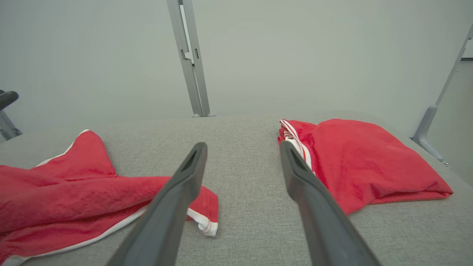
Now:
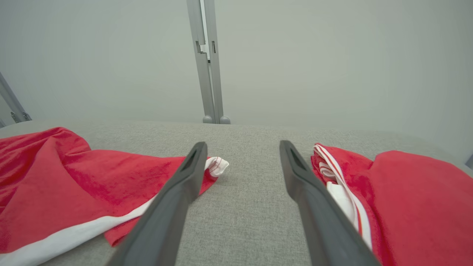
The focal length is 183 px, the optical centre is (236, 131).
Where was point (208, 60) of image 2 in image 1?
[192, 64]
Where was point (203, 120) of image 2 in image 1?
[192, 117]
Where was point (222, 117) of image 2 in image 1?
[209, 114]
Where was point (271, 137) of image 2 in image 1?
[251, 121]
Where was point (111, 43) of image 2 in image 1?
[101, 55]
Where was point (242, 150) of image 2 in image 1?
[230, 131]
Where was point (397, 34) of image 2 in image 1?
[343, 33]
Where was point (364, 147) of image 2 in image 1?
[318, 121]
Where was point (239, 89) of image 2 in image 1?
[221, 88]
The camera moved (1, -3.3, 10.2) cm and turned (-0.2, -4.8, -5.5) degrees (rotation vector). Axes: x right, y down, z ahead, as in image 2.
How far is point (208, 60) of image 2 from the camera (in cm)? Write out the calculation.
In image 1: (192, 64)
Lens distortion: small
Corrected for the turn = (192, 64) rotated by (0.2, 4.8, 5.5) degrees = (214, 61)
Parallax in x = 214 - 208 = 6 px, too small to triangulate
Estimated depth ≈ 61.2 cm
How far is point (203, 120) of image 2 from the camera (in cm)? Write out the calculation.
In image 1: (192, 117)
Lens distortion: small
Corrected for the turn = (192, 117) rotated by (0.2, 4.8, 5.5) degrees = (209, 113)
Parallax in y = 113 - 120 = -7 px, too small to triangulate
Estimated depth ≈ 72.3 cm
